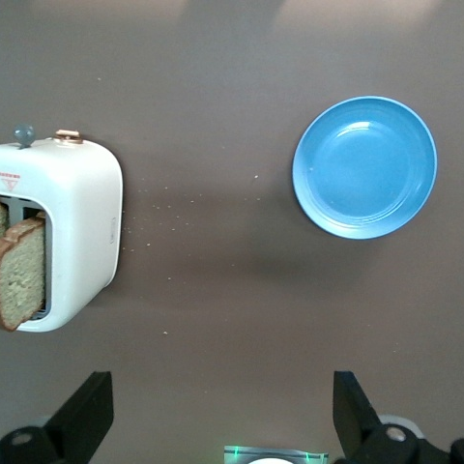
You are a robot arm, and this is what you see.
- If you swept your eyes up from the bottom edge of the picture, which of the slice at x=11, y=280 or the white toaster at x=65, y=176 would you come to first?
- the slice
- Should a centred tool travel away from or towards the right side of the frame to grab the blue plate at x=363, y=169?
- towards
- A hand reaching in from which edge of the photo is more likely to knock the blue plate at x=363, y=169, right or left?
- right
- Which of the blue plate at x=363, y=169 or the slice at x=11, y=280 could be photographed in full against the smaller backdrop?
- the slice
